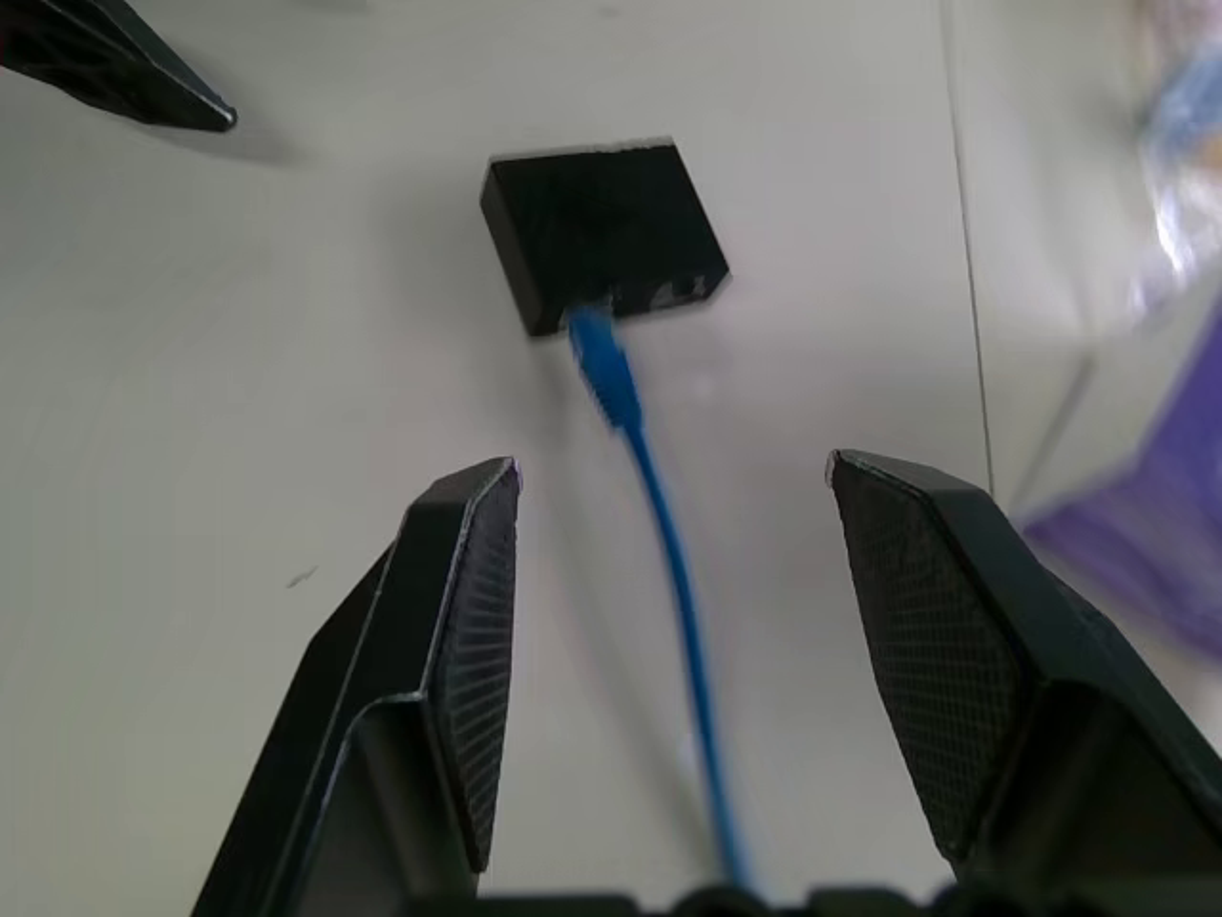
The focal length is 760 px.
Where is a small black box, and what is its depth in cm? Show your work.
Location: (600, 224)
Edges: (586, 152), (622, 316)
Span in pixels = √((622 − 586)² + (316 − 152)²) = 168 px
Actual span ≈ 4.4 cm
Depth = focal length × actual span ÷ span in pixels = 760 × 4.4 ÷ 168 = 19.9 cm
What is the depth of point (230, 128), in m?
0.18
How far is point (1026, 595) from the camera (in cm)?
6.5
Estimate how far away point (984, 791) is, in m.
0.07
